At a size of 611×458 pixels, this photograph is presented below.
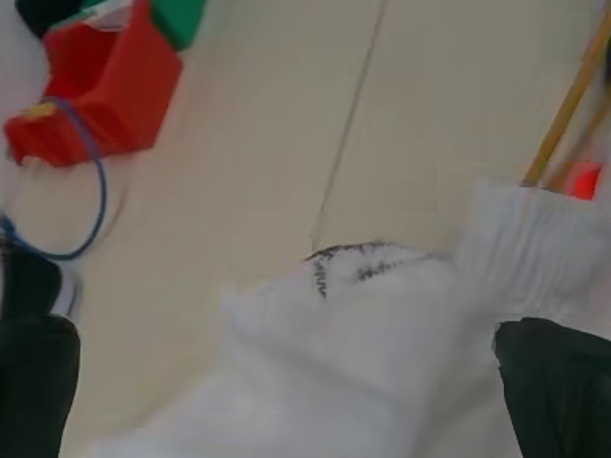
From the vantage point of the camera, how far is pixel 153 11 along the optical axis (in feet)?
1.951

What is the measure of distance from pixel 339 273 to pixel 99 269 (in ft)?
0.838

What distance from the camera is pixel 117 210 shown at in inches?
21.55

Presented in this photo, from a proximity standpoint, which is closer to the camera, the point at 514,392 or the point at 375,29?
the point at 514,392

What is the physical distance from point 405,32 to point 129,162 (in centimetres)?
26.9

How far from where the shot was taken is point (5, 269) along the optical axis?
0.476 meters

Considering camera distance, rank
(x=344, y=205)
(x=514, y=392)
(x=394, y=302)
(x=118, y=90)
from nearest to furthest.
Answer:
(x=514, y=392) < (x=394, y=302) < (x=344, y=205) < (x=118, y=90)

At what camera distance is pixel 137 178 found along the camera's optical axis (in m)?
0.557

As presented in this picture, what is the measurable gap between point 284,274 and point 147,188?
0.637ft

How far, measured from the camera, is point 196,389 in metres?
0.387

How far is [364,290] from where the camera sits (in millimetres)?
334

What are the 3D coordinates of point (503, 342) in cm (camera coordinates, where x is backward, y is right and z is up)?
(-9.9, 3.1, -1.8)

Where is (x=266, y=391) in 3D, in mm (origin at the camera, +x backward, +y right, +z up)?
(-350, -22, -93)

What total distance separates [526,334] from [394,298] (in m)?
0.228

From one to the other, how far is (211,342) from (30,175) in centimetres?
37.6

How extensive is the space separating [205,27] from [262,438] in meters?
0.447

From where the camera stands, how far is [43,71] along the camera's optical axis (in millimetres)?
709

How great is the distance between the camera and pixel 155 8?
0.594 m

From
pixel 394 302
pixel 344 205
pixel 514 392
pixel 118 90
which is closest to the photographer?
pixel 514 392

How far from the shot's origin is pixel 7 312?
47.8cm

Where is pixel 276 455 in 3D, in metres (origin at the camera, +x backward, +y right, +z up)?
(-0.317, -0.015, -0.119)

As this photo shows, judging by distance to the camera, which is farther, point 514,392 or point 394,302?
point 394,302

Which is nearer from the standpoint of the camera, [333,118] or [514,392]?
[514,392]
